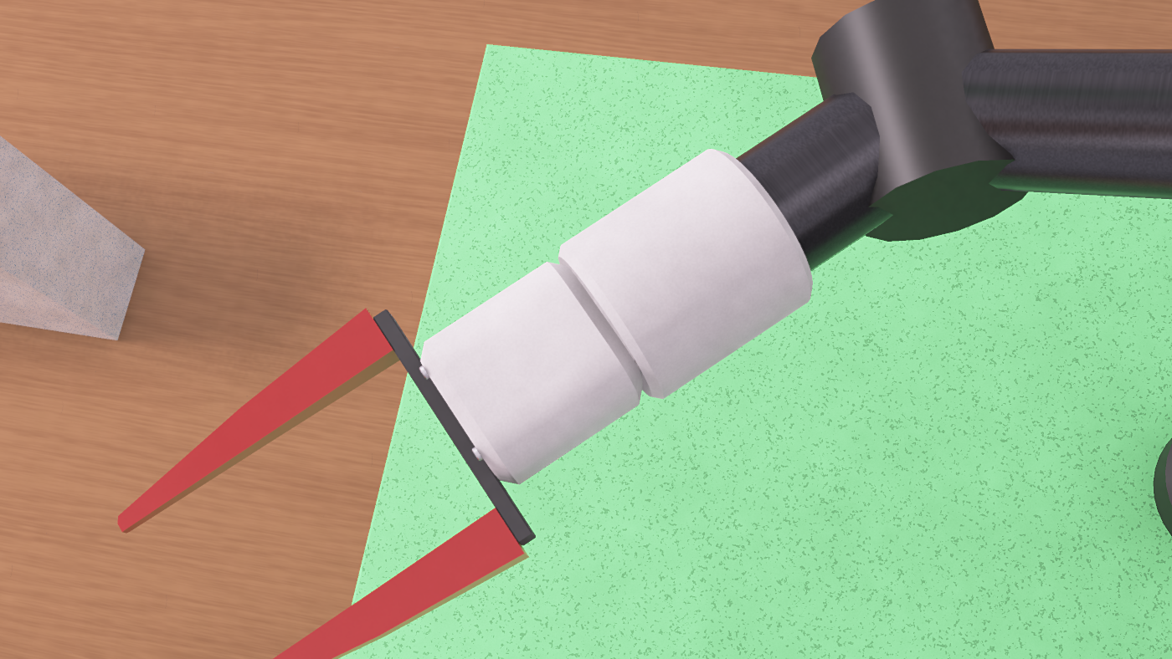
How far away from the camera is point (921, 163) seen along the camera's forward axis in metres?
0.468

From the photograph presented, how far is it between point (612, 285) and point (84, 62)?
176.0cm

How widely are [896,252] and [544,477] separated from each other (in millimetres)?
237

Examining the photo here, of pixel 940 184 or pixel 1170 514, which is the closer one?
pixel 940 184

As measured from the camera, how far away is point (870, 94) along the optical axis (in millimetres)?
483

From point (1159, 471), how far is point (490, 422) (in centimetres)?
41.3

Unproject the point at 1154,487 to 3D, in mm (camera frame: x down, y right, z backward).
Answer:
(82, 295, -720)

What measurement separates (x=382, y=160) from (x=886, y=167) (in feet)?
4.835

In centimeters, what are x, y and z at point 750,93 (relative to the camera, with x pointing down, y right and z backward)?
(-14.2, 9.9, -83.1)

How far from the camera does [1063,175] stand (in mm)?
465

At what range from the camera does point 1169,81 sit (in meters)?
0.441

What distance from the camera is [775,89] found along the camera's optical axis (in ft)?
2.721

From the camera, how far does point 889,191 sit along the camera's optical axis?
0.474 meters

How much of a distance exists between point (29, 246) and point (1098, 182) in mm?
1448

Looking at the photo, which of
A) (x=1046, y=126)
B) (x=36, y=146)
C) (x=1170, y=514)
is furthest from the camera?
(x=36, y=146)

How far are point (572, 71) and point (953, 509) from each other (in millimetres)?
347

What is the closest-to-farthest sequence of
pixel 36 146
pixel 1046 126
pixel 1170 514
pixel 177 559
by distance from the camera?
pixel 1046 126, pixel 1170 514, pixel 177 559, pixel 36 146

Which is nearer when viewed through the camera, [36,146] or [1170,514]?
[1170,514]

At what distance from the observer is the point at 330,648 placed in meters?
0.468

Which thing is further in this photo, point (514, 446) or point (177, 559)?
point (177, 559)

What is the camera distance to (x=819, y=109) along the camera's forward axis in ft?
1.620

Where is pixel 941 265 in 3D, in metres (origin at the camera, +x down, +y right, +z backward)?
(-0.036, 0.200, -0.780)

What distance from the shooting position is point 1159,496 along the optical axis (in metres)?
0.708
